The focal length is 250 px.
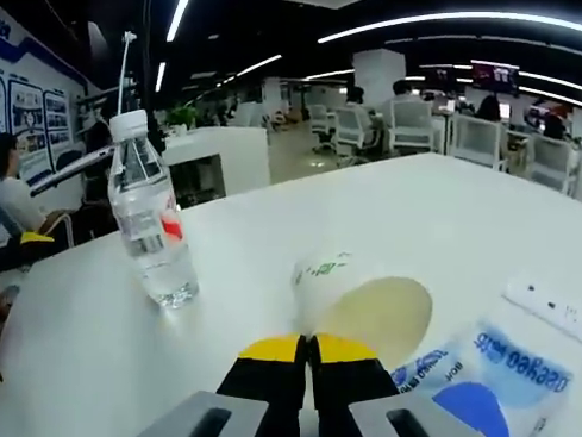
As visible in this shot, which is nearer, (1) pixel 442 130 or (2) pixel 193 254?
(2) pixel 193 254

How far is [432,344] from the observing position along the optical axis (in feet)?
0.509

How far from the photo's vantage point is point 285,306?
0.216m

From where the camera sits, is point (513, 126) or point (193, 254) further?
point (513, 126)

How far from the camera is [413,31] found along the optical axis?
3403 millimetres

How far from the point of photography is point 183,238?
0.669ft

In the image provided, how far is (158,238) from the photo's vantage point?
0.178 meters

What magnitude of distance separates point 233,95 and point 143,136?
5.354 m

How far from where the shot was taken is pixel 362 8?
2938 millimetres

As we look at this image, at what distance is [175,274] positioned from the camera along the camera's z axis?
0.199 metres

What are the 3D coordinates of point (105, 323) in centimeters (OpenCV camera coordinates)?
(-19.3, 10.5, 19.1)

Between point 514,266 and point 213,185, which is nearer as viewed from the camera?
point 514,266

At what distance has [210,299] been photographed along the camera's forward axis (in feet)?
0.749

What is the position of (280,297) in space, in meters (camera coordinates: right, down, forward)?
(-0.010, 0.073, 0.228)

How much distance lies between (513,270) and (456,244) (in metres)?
0.088

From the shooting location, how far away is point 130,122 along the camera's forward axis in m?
0.149

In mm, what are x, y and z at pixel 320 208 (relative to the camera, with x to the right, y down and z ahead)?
(48, -15, 402)

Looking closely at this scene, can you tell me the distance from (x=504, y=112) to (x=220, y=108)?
497.6cm

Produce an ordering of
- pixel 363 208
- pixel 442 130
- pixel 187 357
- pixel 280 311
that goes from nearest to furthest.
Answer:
1. pixel 187 357
2. pixel 280 311
3. pixel 363 208
4. pixel 442 130

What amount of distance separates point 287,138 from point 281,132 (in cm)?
27.3

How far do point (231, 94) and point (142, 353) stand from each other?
544.8 cm

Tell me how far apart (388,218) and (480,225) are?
0.502 ft

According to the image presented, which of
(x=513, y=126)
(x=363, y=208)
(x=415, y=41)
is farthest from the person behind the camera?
(x=415, y=41)
